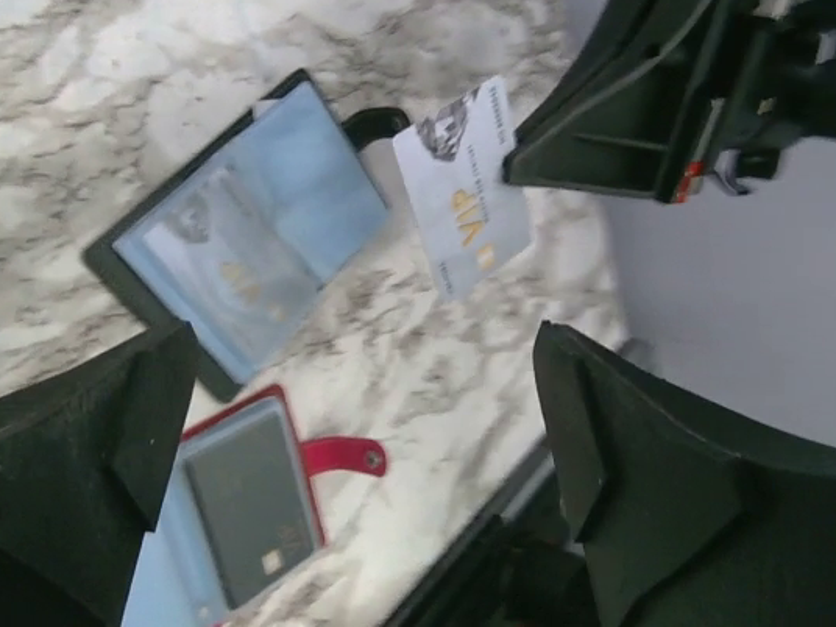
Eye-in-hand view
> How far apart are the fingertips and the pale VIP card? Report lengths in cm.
11.8 centimeters
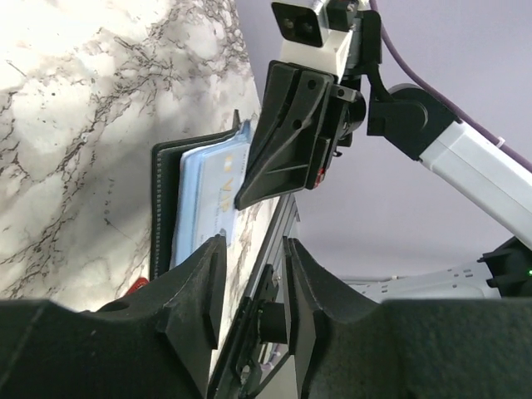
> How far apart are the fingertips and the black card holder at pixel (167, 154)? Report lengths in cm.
7.0 centimeters
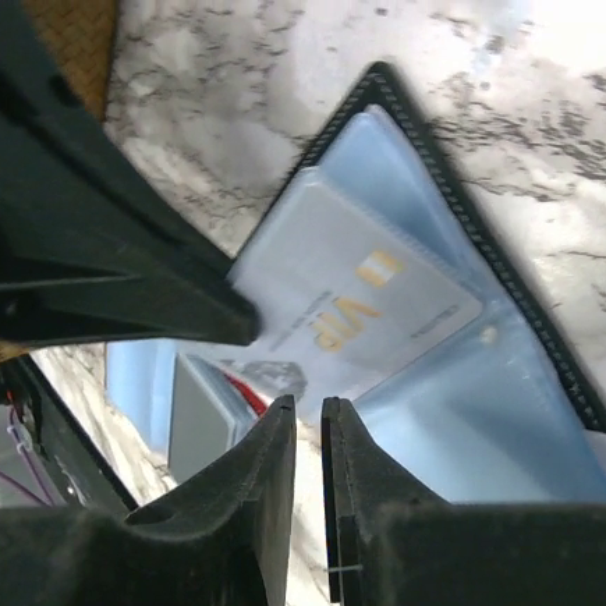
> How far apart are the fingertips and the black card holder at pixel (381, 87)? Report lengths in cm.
8.9 centimeters
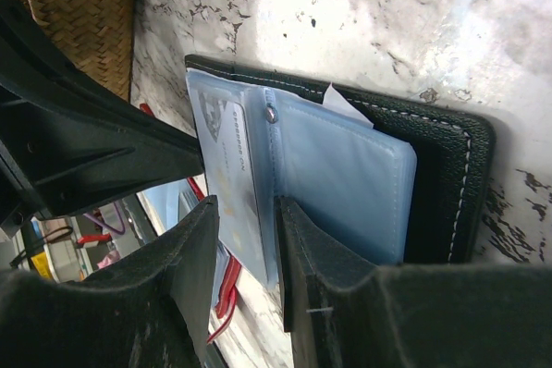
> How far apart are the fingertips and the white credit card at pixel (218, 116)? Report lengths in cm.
3.9 centimeters
